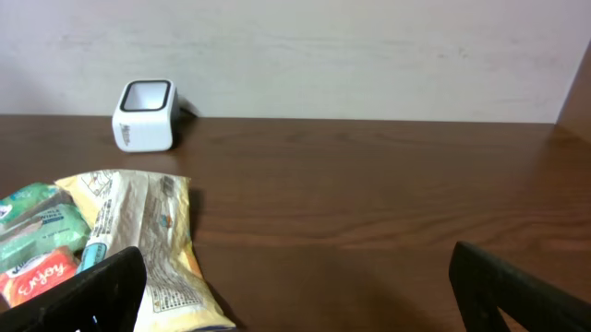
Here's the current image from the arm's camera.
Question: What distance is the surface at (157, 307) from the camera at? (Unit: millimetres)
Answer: Approx. 207 mm

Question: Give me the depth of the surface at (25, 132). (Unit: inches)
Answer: Approx. 21.6 in

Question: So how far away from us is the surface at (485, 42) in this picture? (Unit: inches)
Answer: Approx. 21.2 in

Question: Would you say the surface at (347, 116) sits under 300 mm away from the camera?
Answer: Nope

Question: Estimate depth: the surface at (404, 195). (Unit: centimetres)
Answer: Approx. 40.4 cm

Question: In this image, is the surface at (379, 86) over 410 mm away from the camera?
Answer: Yep

